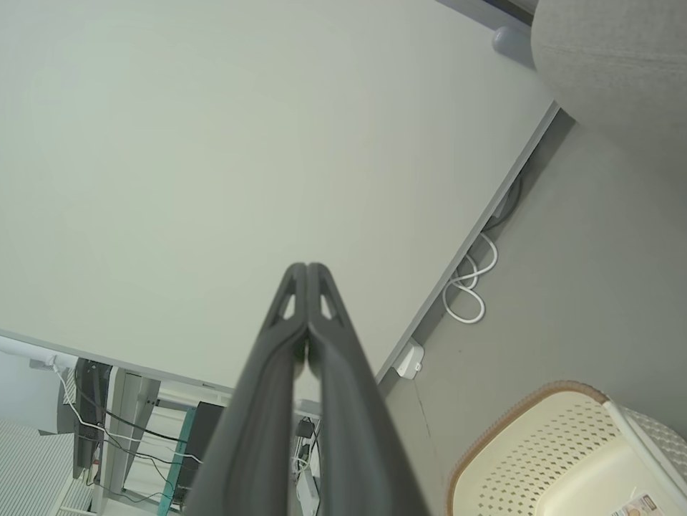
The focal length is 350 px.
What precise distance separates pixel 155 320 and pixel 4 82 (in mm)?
546

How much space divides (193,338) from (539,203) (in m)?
0.83

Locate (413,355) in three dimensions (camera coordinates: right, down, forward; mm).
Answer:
(184, 256, 945)

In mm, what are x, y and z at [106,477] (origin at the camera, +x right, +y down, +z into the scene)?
(-876, 816, 1189)

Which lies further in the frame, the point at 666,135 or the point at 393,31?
the point at 393,31

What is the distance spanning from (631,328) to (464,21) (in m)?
0.53

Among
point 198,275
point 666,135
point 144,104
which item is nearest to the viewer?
point 666,135

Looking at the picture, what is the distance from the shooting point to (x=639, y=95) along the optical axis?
247mm

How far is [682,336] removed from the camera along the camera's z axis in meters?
0.45

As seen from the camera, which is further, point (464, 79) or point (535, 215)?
point (535, 215)

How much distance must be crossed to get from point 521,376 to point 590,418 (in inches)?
8.37

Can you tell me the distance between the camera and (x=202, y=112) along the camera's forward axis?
23.29 inches

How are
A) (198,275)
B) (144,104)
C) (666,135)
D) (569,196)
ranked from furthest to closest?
1. (198,275)
2. (569,196)
3. (144,104)
4. (666,135)

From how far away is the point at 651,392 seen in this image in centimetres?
46.3

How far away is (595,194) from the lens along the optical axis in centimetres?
62.7

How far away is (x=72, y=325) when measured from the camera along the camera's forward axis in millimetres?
780

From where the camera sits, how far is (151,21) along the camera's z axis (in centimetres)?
51.3

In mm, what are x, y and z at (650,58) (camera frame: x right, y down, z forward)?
(192, -125, 223)

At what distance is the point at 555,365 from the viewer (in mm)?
600

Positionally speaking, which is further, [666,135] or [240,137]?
[240,137]

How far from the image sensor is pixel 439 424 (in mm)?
807

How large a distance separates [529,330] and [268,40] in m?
0.68

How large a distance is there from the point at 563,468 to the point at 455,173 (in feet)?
1.68
